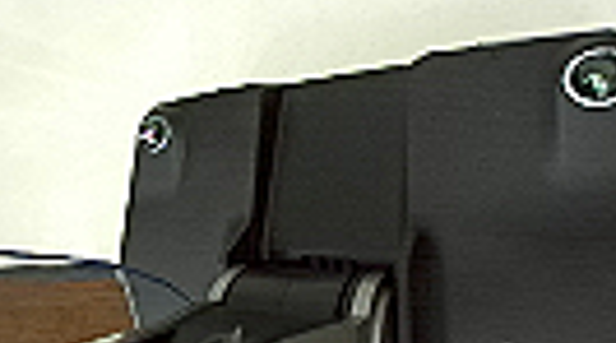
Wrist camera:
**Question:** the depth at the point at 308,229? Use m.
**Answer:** 0.514 metres, roughly.

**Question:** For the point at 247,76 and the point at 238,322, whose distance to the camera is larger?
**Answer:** The farther one is the point at 247,76.

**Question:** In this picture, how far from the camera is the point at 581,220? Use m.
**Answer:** 0.376 metres, roughly.

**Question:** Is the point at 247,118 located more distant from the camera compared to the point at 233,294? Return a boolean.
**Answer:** True

